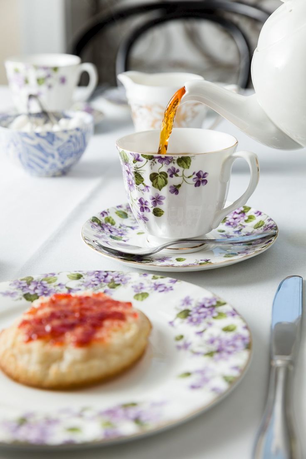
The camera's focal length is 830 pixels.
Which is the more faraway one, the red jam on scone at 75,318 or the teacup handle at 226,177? Given the red jam on scone at 75,318 and the teacup handle at 226,177, the farther one from the lens is the teacup handle.
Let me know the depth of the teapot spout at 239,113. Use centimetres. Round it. The range from the camera to the teapot spout at 239,113 is 60 centimetres.
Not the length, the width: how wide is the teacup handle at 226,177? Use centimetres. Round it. In reality, the teacup handle at 226,177 is 3 centimetres wide.
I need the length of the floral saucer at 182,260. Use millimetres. The maximum extent of the floral saucer at 182,260 is roughly 142 millimetres.
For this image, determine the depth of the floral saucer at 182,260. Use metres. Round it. The range from the camera to the floral saucer at 182,260 is 0.57 metres.
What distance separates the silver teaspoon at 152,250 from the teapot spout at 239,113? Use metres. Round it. As the crow flies, the silver teaspoon at 152,250 to the teapot spout at 239,113 is 0.12 metres.
